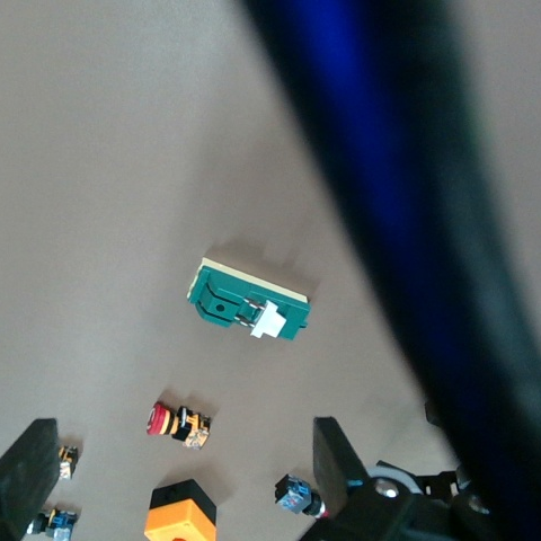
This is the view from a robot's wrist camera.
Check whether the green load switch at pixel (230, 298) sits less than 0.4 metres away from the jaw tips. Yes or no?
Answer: Yes
